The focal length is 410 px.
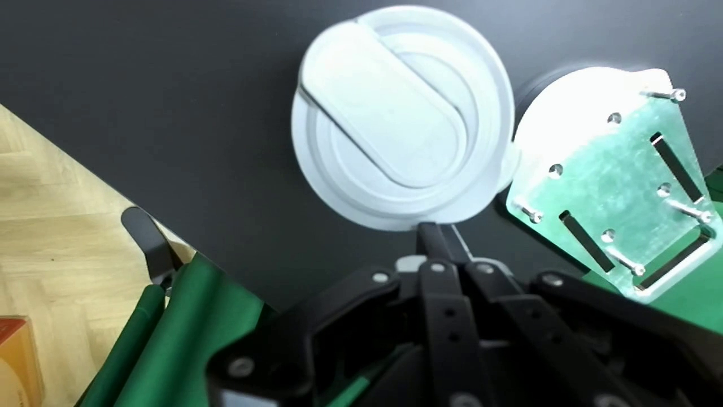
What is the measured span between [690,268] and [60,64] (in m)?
0.654

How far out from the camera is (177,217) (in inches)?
15.89

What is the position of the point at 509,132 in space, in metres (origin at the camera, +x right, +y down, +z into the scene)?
(0.058, -0.029, 0.165)

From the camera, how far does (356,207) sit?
0.170m

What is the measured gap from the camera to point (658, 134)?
0.403 metres

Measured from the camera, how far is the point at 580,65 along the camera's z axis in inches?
15.41

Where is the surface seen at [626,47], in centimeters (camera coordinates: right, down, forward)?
(24.6, -14.9, 39.0)

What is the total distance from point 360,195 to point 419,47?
0.059 metres

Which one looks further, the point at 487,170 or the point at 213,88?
the point at 213,88

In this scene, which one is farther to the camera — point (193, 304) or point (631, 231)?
point (193, 304)

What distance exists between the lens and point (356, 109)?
149 mm

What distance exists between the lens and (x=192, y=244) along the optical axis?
41.5cm

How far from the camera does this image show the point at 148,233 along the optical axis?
114.5 centimetres

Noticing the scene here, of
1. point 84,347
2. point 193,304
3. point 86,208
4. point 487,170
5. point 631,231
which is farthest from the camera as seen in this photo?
point 84,347

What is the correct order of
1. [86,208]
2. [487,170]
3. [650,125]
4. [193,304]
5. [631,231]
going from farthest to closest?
[86,208] > [193,304] > [631,231] > [650,125] > [487,170]

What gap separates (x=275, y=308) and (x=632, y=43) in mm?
441

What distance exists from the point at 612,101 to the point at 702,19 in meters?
0.115

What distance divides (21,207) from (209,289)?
775mm

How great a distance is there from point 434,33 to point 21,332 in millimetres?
1501

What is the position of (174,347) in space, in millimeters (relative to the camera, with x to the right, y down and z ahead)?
(-260, 194, 568)

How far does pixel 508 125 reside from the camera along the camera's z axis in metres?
0.164

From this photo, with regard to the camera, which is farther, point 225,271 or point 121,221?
point 121,221

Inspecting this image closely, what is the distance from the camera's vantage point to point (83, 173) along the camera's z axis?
1085 millimetres
